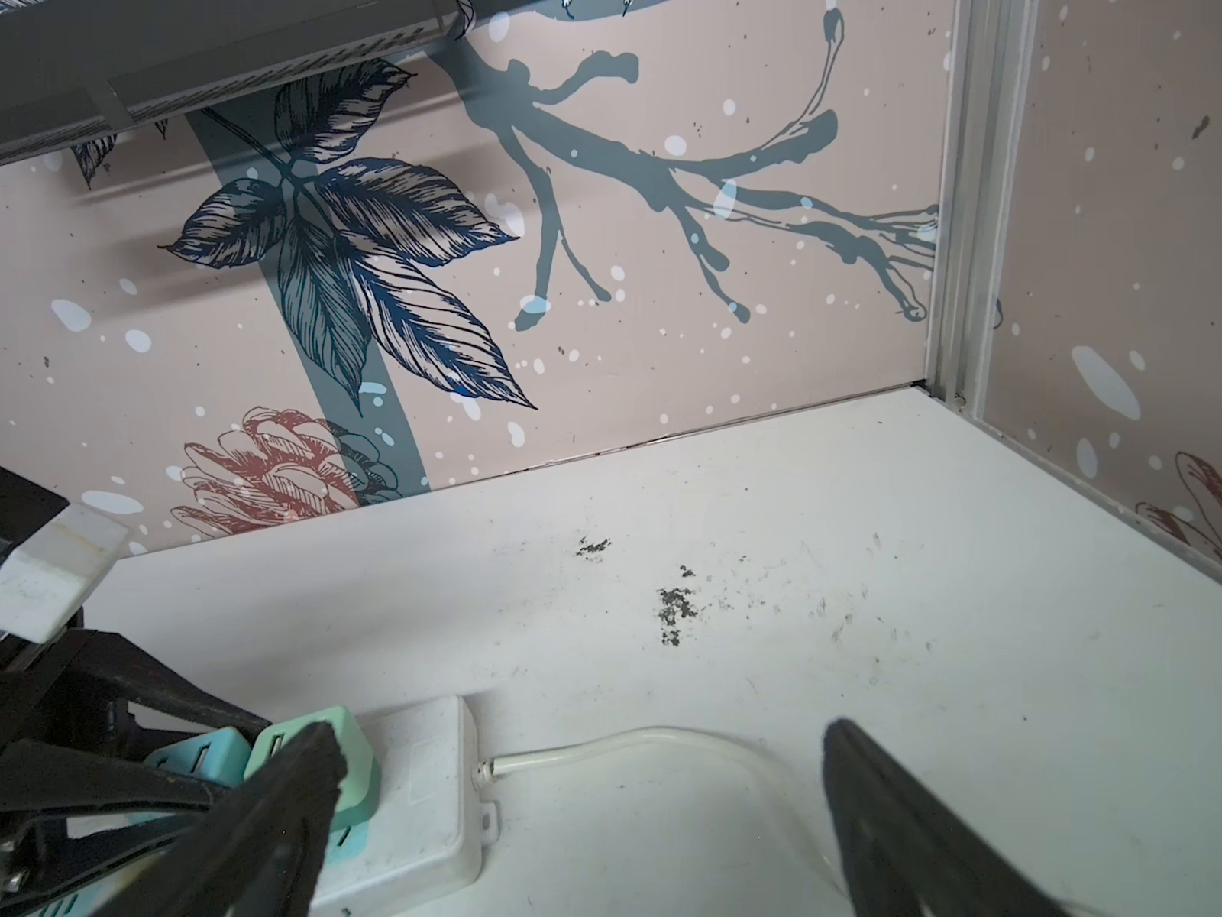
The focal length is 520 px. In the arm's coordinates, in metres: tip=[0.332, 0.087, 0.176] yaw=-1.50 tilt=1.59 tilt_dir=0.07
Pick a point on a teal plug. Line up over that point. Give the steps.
Teal plug: pixel (355, 800)
Spot straight below the gripper: below the picture
Gap right in the picture ≈ -0.126 m
Gap up in the picture ≈ 0.080 m
Picture right, in the arm's axes = (cos(yaw), sin(yaw)) = (cos(-1.50), sin(-1.50)) = (0.071, -0.997)
Picture up, in the arm's axes = (-sin(yaw), cos(yaw)) = (0.997, 0.071)
Move = gap right * picture right + gap up * picture up = -0.126 * (0.071, -0.997) + 0.080 * (0.997, 0.071) = (0.071, 0.131) m
Goal = tip + move = (0.332, 0.087) + (0.071, 0.131) = (0.403, 0.218) m
Distance to move = sqrt(0.071^2 + 0.131^2) = 0.149 m
Lined up already (within 0.02 m)? 0.149 >= 0.02, so no
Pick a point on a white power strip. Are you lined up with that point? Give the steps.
White power strip: pixel (406, 857)
Spot straight below the gripper: below the picture
Gap right in the picture ≈ -0.102 m
Gap up in the picture ≈ 0.063 m
Picture right, in the arm's axes = (cos(yaw), sin(yaw)) = (cos(-1.50), sin(-1.50)) = (0.071, -0.997)
Picture up, in the arm's axes = (-sin(yaw), cos(yaw)) = (0.997, 0.071)
Move = gap right * picture right + gap up * picture up = -0.102 * (0.071, -0.997) + 0.063 * (0.997, 0.071) = (0.056, 0.106) m
Goal = tip + move = (0.332, 0.087) + (0.056, 0.106) = (0.388, 0.193) m
Distance to move = sqrt(0.056^2 + 0.106^2) = 0.120 m
Lined up (within 0.02 m)? 0.120 >= 0.02, so no
